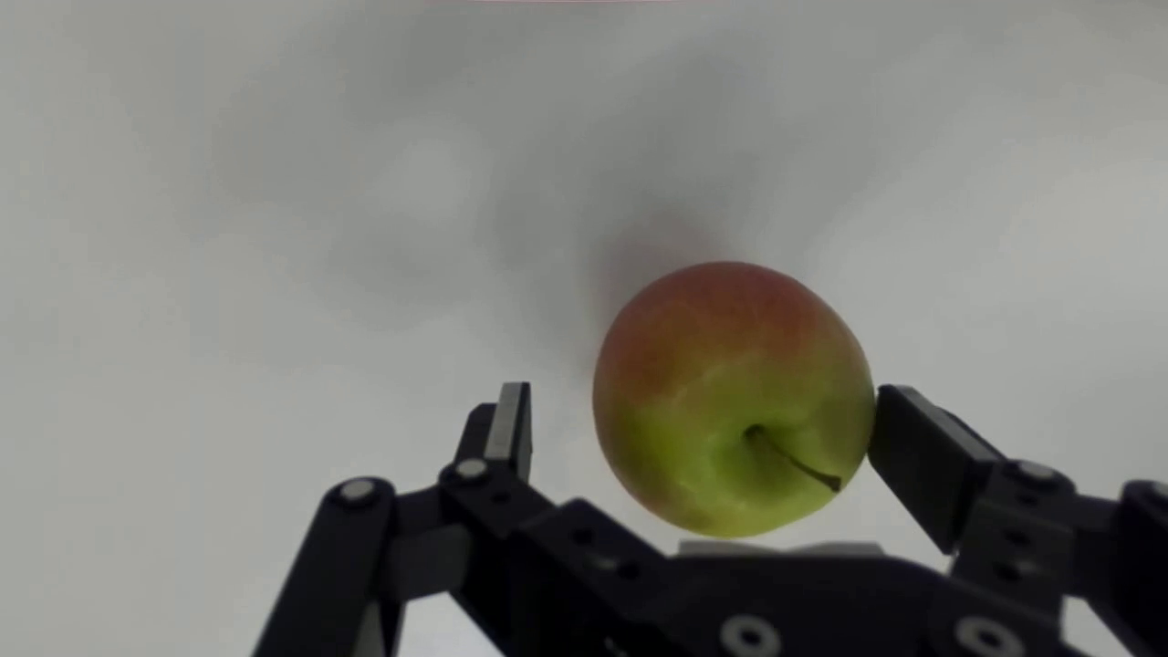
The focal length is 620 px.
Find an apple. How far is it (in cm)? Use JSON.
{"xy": [731, 392], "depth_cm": 12.8}
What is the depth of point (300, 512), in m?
0.20
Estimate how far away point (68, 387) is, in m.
0.17
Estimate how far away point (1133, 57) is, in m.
0.18
